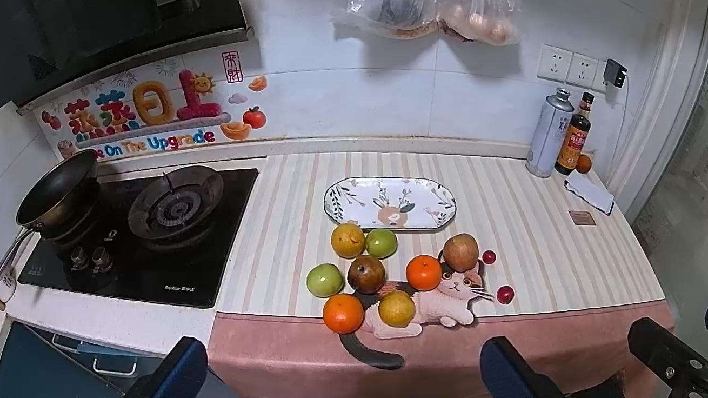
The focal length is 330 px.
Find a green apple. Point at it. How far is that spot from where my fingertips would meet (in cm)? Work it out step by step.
Where the fingertips would meet: pixel (342, 328), depth ~ 13.1 cm
Green apple: pixel (324, 280), depth ~ 54.7 cm
Ahead = object depth - fingertip depth = 54.7 - 13.1 = 41.6 cm
Right of the fingertips ~ -3.1 cm
Down from the fingertips ~ 2.9 cm
Straight-line distance = sqrt(ahead**2 + right**2 + down**2) = sqrt(41.6**2 + (-3.1)**2 + 2.9**2) = 41.8 cm
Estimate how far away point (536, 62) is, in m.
0.615
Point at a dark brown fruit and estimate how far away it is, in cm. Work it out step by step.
Location: (366, 275)
Edges: (349, 267), (384, 282)
Apparent size = sqrt((384 - 349)**2 + (282 - 267)**2) = 38 px
Physical size ~ 6.4 cm
Distance from the camera = focal length * physical size / apparent size = 330 * 6.4 / 38 = 55.6 cm
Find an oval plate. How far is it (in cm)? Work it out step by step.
Location: (372, 202)
Edges: (324, 203), (455, 203)
Apparent size = 455 - 324 = 131 px
Physical size ~ 28.4 cm
Distance from the camera = focal length * physical size / apparent size = 330 * 28.4 / 131 = 71.5 cm
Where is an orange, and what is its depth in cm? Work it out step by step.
Location: (341, 312)
Edges: (322, 313), (363, 313)
Apparent size = 363 - 322 = 41 px
Physical size ~ 6.4 cm
Distance from the camera = focal length * physical size / apparent size = 330 * 6.4 / 41 = 51.5 cm
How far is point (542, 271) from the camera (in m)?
0.581
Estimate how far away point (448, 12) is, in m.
0.517
